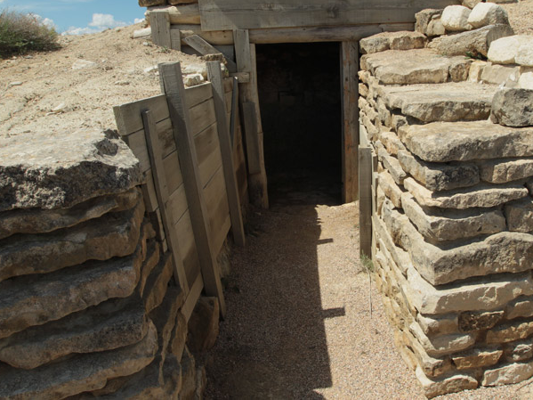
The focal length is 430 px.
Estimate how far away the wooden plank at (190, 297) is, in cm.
325.0
